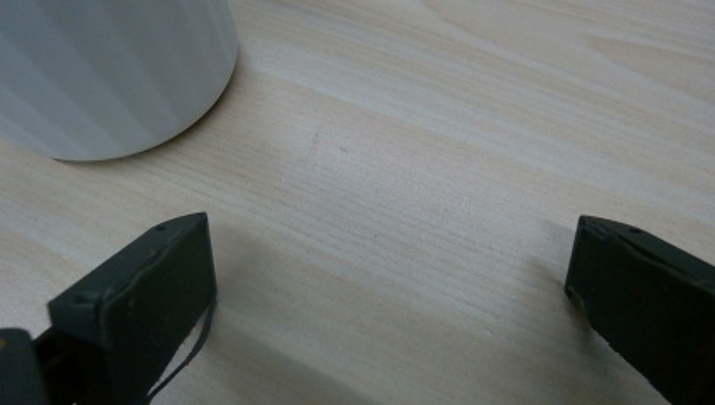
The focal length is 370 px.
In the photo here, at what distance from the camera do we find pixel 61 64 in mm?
81

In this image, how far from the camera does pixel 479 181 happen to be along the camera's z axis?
11.4cm

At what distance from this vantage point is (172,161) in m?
0.12

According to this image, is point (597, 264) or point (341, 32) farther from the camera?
point (341, 32)

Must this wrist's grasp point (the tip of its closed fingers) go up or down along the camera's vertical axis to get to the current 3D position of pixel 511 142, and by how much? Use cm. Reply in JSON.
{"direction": "up", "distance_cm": 2.6}

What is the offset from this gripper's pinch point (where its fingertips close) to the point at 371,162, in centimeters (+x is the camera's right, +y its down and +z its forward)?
(-0.4, -1.9, 0.4)

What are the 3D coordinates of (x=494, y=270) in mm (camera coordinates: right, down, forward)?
(38, 19, 101)

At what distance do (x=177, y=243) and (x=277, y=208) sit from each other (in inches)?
1.69

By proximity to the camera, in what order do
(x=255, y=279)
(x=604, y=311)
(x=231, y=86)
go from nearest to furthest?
(x=604, y=311) → (x=255, y=279) → (x=231, y=86)

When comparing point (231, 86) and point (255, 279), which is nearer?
point (255, 279)

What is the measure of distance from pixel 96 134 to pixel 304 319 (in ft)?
0.25

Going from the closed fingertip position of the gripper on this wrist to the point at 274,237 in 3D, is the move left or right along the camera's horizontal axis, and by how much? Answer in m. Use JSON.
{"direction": "left", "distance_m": 0.033}

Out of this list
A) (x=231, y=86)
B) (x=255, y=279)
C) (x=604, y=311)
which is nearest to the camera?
(x=604, y=311)

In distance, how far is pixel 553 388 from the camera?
0.291 ft

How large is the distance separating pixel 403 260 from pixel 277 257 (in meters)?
0.04

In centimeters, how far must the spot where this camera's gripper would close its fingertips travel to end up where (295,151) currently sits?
3.7

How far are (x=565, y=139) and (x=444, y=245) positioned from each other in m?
0.06

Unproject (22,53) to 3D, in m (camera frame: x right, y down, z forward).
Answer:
(-0.069, -0.031, 0.076)

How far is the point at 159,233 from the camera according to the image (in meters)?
0.07

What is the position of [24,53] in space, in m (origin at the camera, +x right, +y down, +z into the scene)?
(-0.069, -0.031, 0.076)

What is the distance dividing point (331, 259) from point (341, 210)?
0.050 ft

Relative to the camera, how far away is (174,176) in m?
0.11

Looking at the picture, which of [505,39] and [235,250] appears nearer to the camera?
[235,250]

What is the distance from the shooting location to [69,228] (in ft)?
0.35

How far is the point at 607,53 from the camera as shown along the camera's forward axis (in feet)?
0.45

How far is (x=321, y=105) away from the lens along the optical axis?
0.415ft

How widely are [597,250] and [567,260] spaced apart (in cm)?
2.9
